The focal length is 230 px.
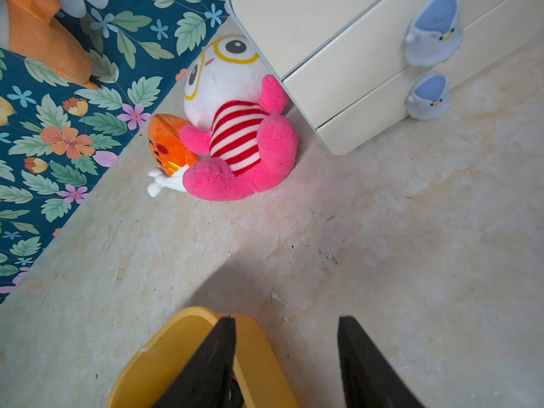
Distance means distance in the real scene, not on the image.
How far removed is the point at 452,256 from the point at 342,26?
15.9cm

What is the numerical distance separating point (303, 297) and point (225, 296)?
0.093 metres

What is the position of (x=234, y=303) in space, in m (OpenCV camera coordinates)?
(-0.039, 0.098, 0.246)

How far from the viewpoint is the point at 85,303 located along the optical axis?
0.412 m

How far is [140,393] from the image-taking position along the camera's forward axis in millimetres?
225

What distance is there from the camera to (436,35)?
12.1 cm

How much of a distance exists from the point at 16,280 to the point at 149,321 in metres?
0.630

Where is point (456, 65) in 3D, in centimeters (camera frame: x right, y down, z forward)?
(13.7, -9.6, 16.4)

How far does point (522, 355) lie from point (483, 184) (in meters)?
0.101

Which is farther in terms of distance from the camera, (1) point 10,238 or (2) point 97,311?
(1) point 10,238

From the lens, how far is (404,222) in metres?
0.181

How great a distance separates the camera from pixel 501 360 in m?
0.136

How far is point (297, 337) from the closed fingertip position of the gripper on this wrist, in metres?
0.124

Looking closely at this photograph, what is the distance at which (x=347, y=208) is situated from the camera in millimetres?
209

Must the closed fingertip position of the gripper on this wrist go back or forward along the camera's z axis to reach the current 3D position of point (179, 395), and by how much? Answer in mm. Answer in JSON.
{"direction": "back", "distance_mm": 38}

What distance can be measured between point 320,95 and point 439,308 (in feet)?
0.527

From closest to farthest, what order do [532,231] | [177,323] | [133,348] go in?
1. [532,231]
2. [177,323]
3. [133,348]

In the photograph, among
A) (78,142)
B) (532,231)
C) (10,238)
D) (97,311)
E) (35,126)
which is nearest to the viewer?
(532,231)

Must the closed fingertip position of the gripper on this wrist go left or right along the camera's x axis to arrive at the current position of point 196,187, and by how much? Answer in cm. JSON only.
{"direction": "left", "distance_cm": 7.1}

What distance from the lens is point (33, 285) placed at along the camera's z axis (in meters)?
0.572

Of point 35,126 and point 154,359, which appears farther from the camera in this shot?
point 35,126

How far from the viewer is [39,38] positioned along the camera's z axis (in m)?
0.312

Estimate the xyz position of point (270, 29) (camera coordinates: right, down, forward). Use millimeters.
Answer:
(-1, -83, 115)

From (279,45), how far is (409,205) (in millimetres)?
147

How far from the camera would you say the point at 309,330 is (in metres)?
0.199

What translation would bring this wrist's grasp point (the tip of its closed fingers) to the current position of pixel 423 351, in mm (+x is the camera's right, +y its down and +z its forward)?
(101, 45, 60)

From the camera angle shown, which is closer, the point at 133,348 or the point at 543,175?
the point at 543,175
